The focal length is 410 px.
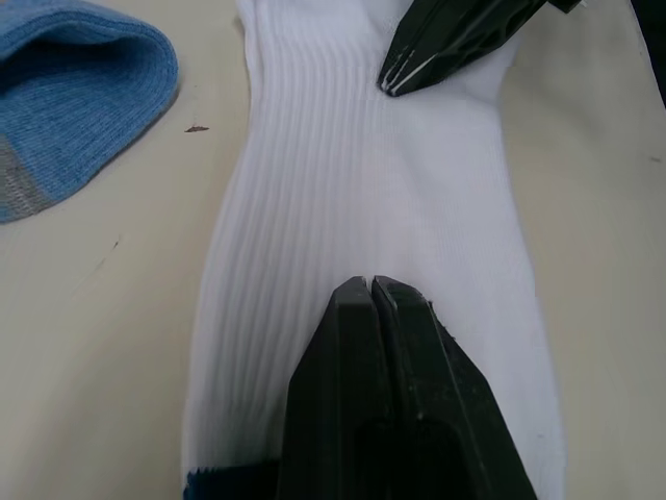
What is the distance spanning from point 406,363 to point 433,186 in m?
0.067

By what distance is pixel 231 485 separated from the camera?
2.89 inches

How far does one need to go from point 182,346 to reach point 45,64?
9.5 centimetres

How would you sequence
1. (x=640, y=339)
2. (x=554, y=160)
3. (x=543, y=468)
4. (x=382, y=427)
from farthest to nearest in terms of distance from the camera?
(x=554, y=160)
(x=640, y=339)
(x=543, y=468)
(x=382, y=427)

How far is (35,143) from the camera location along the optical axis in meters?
0.112

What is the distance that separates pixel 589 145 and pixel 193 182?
0.447 ft

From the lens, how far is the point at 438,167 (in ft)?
0.399

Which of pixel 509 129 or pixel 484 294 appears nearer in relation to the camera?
pixel 484 294

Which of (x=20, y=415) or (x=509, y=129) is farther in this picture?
(x=509, y=129)

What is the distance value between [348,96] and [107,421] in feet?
0.362

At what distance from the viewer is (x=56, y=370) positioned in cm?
9.1

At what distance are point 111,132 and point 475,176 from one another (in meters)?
0.110

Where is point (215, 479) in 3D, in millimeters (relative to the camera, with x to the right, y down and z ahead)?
(-22, 42, 75)

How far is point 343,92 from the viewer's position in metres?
0.132

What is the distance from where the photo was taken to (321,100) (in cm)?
12.9

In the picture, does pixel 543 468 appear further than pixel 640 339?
No

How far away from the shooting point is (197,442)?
7.9 centimetres

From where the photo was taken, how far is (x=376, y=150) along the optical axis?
12.1 cm

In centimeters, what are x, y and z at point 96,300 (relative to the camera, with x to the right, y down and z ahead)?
(-5.9, 1.2, 10.0)

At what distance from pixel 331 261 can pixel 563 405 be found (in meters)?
0.062

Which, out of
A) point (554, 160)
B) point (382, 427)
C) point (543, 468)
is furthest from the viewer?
point (554, 160)

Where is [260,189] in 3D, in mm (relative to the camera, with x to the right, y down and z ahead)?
(-20, -16, 109)

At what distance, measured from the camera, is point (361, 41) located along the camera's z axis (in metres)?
0.145
